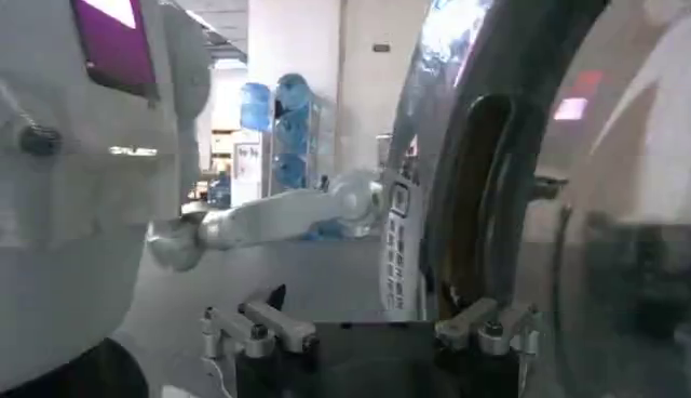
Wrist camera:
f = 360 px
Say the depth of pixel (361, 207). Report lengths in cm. The distance from the camera to pixel (361, 207) is 54 cm.
